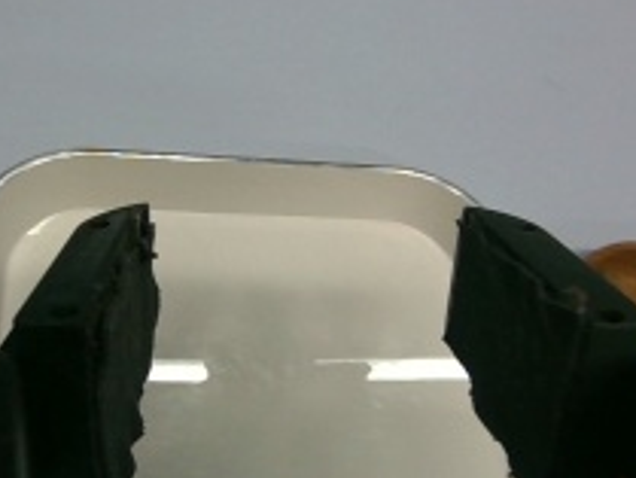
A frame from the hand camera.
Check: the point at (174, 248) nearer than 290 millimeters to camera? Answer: Yes.
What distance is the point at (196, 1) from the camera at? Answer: About 250 millimeters.
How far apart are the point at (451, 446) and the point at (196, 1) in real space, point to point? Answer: They're about 182 millimeters apart.
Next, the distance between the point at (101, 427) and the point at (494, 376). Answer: I'd say 53 millimeters.
